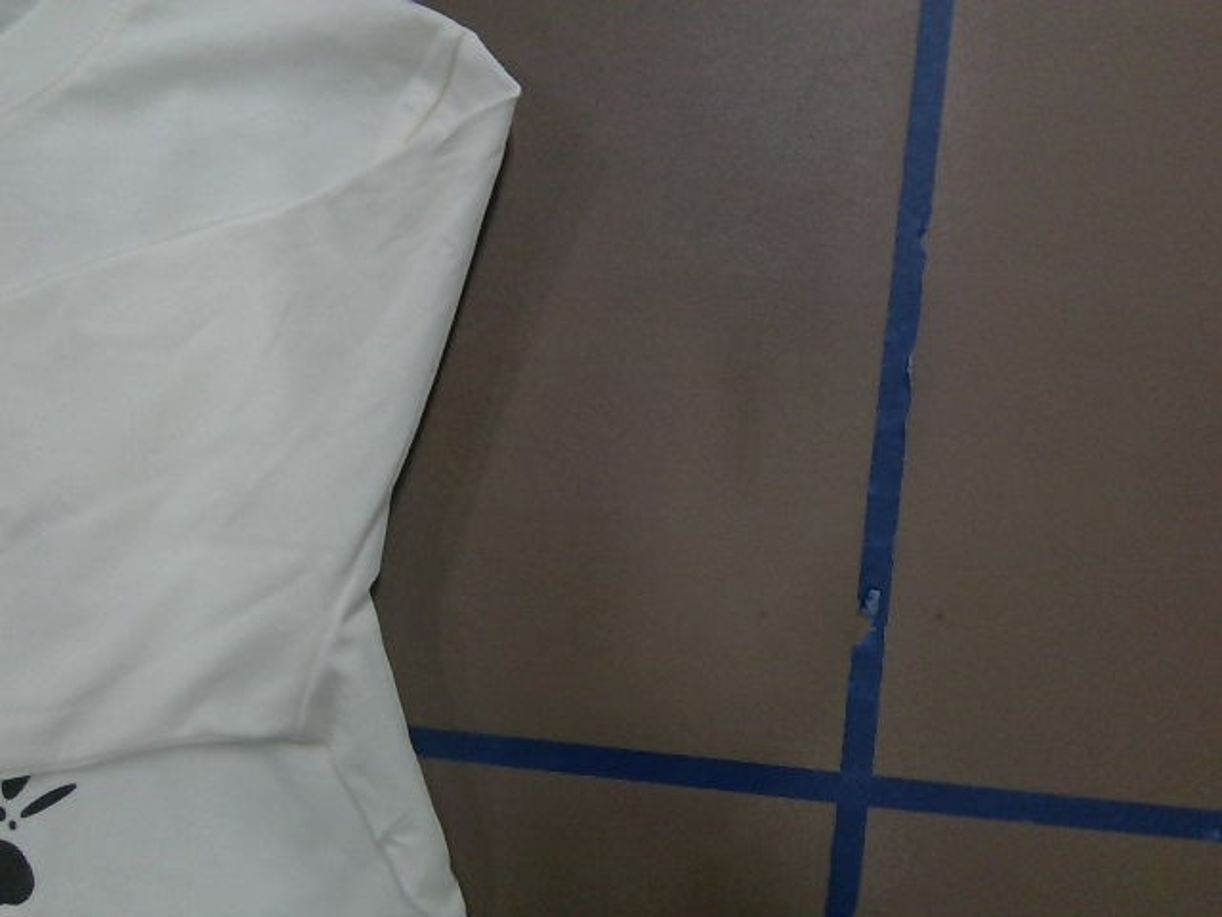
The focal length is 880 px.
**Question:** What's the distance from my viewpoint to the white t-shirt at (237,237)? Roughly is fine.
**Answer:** 29cm.

